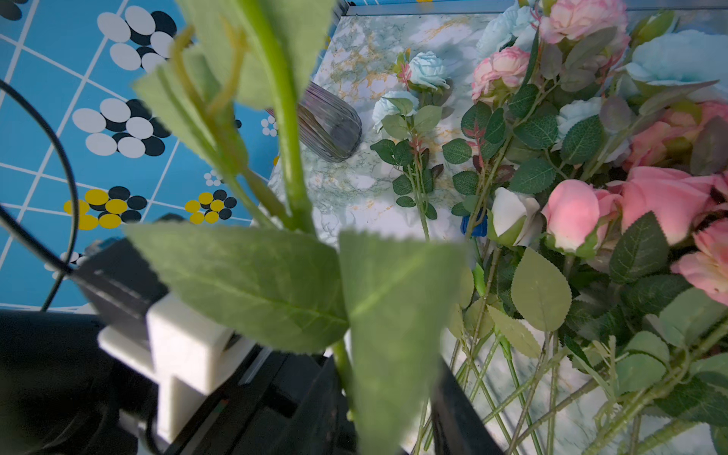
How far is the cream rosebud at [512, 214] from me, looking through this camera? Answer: 26.1cm or so.
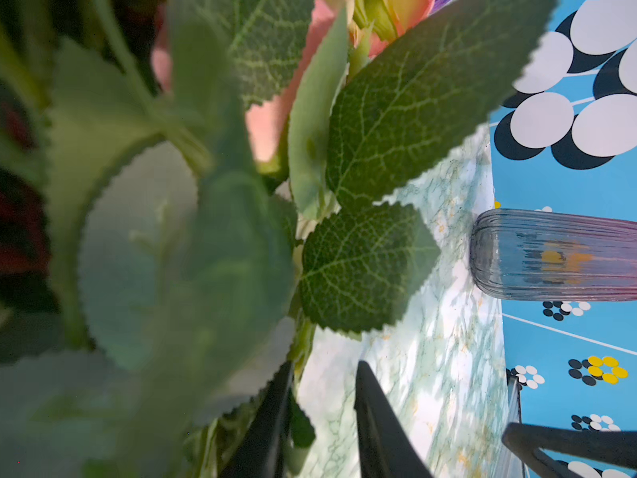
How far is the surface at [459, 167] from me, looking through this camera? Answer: 29.9cm or so.
